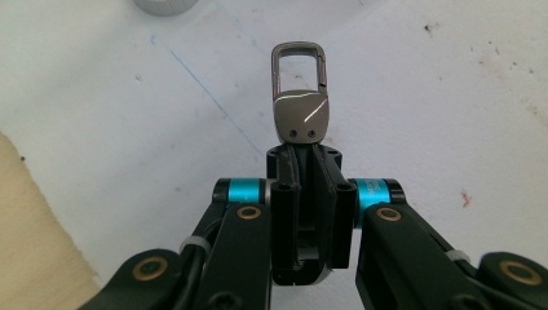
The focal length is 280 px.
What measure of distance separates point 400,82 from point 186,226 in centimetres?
19.2

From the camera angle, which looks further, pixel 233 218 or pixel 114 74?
pixel 114 74

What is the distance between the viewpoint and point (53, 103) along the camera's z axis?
206 mm

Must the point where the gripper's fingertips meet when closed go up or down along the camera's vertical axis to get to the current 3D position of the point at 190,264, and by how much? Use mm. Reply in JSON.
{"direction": "down", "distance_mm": 17}

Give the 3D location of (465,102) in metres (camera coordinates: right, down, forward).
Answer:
(0.148, -0.041, 0.215)

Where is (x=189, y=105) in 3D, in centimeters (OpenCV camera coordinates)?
(-6.3, -3.7, 20.8)

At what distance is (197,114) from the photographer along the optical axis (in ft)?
0.68

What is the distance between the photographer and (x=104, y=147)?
201 mm

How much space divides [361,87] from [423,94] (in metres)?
0.05

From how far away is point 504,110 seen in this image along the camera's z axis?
0.705ft

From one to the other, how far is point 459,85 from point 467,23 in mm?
56

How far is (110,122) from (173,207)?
0.260 feet

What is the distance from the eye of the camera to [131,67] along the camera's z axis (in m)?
0.21

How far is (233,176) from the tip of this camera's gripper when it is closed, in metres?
0.10

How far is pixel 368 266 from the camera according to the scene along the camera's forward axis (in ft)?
0.24

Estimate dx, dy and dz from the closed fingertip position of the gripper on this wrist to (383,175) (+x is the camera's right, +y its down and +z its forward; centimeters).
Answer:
(7.0, 0.7, 9.0)

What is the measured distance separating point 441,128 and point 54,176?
28.3cm

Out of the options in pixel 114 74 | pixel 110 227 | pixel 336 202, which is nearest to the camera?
pixel 336 202

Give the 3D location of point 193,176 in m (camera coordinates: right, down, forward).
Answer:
(-0.057, 0.015, 0.199)

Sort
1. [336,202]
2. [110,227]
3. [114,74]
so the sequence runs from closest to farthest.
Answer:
[336,202] → [110,227] → [114,74]

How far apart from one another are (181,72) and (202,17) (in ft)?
0.16

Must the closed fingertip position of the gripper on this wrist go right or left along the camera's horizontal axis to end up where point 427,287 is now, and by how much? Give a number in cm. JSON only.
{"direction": "right", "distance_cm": 1.8}

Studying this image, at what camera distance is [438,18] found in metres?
0.23

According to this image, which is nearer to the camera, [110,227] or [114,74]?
[110,227]

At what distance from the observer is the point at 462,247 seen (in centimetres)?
19.6

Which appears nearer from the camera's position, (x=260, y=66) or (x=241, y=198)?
(x=241, y=198)

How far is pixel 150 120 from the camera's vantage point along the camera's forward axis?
0.675ft
